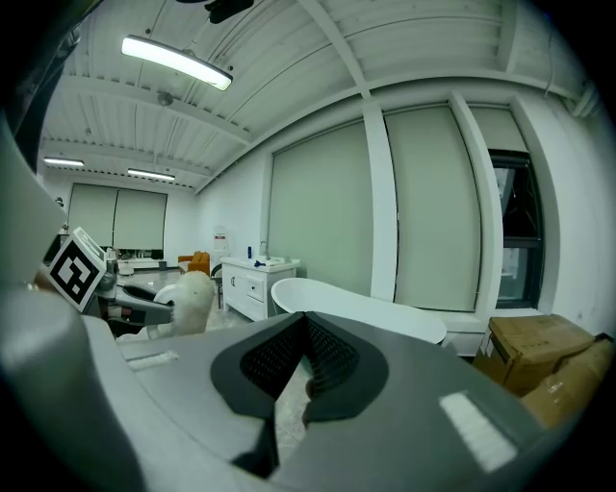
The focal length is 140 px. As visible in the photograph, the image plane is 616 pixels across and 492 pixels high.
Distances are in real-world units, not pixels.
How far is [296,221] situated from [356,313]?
1233 mm

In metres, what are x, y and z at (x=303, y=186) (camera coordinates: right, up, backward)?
(-0.054, 0.713, -1.764)

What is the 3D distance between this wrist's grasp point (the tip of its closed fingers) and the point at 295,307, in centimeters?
120.8

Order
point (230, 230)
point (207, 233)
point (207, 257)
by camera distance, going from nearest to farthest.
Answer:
point (230, 230), point (207, 257), point (207, 233)

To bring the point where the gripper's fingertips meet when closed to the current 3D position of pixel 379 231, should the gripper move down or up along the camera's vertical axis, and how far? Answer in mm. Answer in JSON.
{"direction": "up", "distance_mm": 159}

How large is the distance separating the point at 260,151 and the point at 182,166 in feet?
6.434

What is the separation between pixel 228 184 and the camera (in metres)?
2.662

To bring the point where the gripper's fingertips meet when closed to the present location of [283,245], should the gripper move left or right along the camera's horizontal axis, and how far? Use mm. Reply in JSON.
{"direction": "left", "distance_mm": 320}

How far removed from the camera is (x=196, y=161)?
8.113ft

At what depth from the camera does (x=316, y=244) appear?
5.418 ft

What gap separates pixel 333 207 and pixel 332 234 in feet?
0.991

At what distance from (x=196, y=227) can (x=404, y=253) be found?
5.163 metres

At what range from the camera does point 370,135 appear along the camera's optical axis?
1.179m

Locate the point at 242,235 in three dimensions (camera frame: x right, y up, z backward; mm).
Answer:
(-1085, 126, -2287)

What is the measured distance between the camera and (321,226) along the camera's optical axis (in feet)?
5.296

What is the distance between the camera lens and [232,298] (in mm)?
1616

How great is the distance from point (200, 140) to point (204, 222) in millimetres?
2212

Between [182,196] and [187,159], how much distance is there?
6.519 feet

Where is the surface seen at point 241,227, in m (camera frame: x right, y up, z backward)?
(-1.116, 0.273, -2.309)

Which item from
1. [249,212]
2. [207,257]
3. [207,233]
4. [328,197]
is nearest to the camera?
[328,197]

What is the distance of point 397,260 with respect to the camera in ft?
3.619

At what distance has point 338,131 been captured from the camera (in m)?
1.482

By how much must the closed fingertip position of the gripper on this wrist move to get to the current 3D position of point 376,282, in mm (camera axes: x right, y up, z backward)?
(600, -288, -1063)

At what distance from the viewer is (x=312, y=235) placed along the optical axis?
168.1cm

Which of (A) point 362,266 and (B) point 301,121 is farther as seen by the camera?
(B) point 301,121

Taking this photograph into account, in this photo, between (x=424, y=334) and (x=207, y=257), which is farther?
(x=207, y=257)

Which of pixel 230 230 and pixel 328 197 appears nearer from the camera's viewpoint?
pixel 328 197
